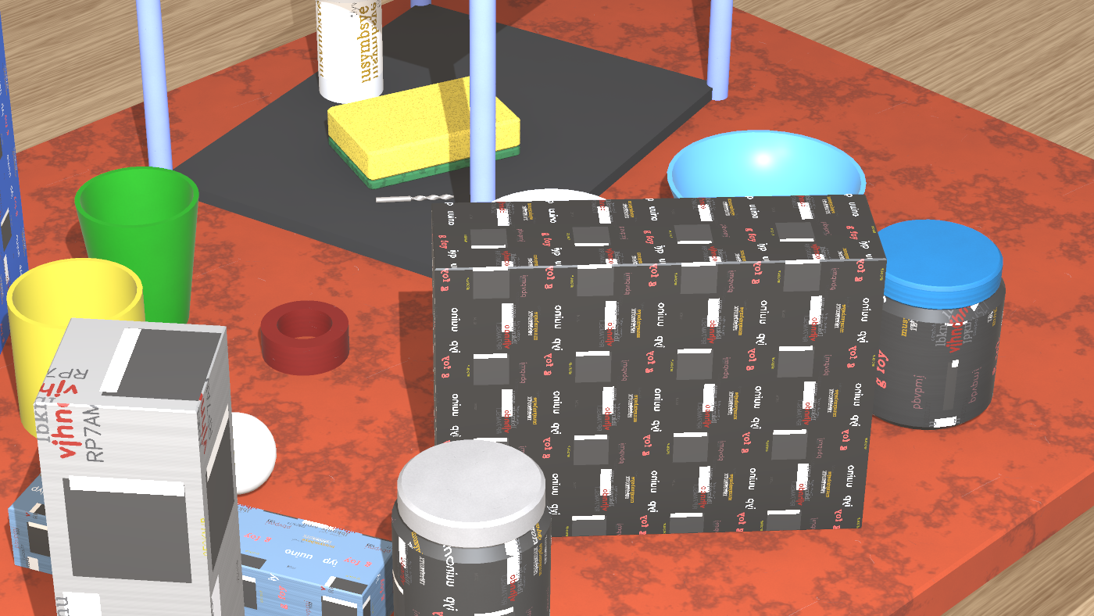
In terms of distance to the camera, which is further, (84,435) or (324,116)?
(324,116)

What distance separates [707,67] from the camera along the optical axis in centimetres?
177.9

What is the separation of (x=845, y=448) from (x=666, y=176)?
0.387 meters

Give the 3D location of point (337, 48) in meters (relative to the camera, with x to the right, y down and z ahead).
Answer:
(-0.139, -0.172, 1.733)

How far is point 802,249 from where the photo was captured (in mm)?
1296

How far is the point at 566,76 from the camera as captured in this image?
1.792 m

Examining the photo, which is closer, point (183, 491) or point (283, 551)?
point (183, 491)

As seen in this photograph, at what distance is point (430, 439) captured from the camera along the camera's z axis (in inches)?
56.80

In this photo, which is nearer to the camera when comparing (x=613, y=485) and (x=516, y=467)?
(x=516, y=467)

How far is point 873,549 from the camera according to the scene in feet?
4.474

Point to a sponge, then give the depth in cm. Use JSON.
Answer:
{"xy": [414, 133], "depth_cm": 166.4}

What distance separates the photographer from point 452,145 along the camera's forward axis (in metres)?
1.668

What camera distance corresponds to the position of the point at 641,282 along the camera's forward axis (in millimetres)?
1288

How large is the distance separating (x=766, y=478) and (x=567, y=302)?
15.2cm

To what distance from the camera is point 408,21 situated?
1861 millimetres

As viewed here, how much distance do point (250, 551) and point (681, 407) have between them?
22.9cm

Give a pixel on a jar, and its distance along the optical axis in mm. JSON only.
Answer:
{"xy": [471, 533], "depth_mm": 1199}

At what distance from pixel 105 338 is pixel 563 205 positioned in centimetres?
27.4

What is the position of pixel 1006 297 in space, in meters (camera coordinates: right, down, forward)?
(0.277, -0.006, 1.575)
